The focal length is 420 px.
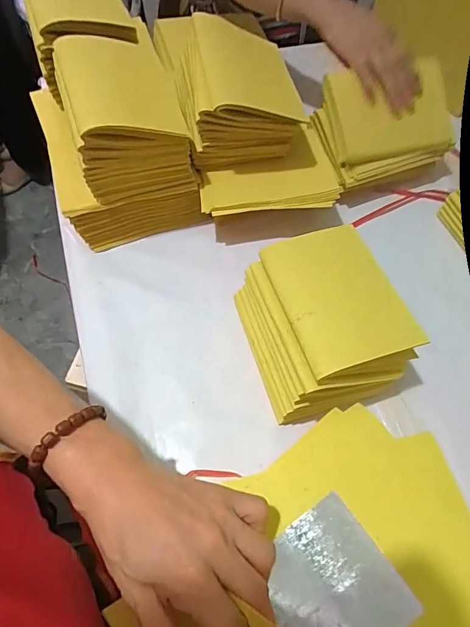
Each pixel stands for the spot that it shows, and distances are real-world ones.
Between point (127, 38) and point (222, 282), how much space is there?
1.057 ft

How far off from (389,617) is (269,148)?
1.544ft

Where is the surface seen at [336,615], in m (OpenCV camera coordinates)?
(0.067, 0.199, 0.277)

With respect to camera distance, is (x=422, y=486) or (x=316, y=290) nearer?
(x=422, y=486)

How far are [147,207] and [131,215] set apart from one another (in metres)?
0.023

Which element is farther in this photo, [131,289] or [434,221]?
[434,221]

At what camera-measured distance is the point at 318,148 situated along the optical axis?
22.93 inches

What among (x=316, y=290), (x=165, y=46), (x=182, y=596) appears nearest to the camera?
(x=182, y=596)

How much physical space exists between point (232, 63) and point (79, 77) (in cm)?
20.5

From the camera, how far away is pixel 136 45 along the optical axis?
51.8 cm

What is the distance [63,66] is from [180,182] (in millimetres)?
210

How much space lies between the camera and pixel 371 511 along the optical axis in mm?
309

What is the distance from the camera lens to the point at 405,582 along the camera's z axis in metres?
0.286

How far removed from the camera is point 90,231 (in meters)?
0.521

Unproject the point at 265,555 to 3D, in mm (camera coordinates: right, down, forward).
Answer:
(18, 146, 253)

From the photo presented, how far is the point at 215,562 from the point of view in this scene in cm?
22.5

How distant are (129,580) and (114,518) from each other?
0.033m

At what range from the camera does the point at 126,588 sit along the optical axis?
22.9 centimetres

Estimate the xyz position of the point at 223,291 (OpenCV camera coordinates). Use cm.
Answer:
(-1.4, -2.9, 53.9)

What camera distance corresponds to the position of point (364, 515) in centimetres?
30.8

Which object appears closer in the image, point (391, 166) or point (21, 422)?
point (21, 422)

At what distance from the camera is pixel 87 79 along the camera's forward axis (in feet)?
1.764

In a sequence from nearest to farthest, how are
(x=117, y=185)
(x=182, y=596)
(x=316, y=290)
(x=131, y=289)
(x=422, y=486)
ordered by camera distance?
(x=182, y=596) → (x=422, y=486) → (x=316, y=290) → (x=117, y=185) → (x=131, y=289)
